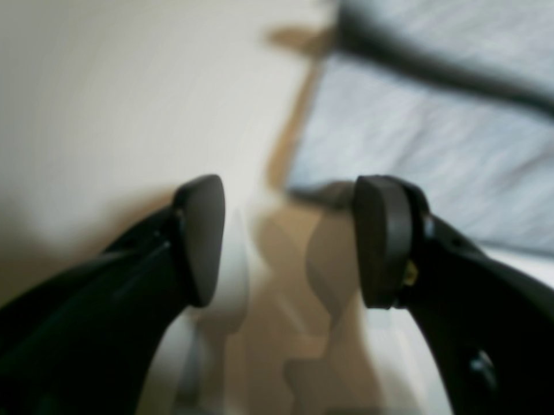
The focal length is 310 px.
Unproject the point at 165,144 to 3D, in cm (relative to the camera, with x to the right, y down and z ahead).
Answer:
(-5.0, -2.8, 14.6)

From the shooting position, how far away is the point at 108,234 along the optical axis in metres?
0.140

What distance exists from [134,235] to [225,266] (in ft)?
0.164

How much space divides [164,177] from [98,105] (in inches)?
2.22

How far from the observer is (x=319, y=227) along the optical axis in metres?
0.123

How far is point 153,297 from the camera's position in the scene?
0.250ft

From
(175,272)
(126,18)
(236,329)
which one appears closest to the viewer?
(175,272)

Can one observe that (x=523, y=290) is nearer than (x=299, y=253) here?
Yes

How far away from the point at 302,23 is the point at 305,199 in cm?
8.8

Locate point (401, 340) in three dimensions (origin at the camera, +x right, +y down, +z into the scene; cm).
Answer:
(4.4, 4.7, 10.7)

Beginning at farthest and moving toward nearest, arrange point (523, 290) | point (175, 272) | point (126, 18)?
point (126, 18)
point (175, 272)
point (523, 290)

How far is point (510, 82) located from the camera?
12.3 cm

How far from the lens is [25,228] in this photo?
150mm

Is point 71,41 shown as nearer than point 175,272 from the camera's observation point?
No

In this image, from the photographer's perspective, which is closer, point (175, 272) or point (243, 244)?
point (175, 272)

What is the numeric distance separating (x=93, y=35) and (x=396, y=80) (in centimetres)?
16.1

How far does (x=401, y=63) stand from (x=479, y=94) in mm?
35

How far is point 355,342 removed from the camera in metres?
0.109

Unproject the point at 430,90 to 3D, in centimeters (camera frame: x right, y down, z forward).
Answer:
(6.5, -4.9, 12.8)

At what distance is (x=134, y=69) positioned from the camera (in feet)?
0.533

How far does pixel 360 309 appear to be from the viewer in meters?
0.112

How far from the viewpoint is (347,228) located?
4.75 inches

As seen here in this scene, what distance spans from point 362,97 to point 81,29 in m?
0.159
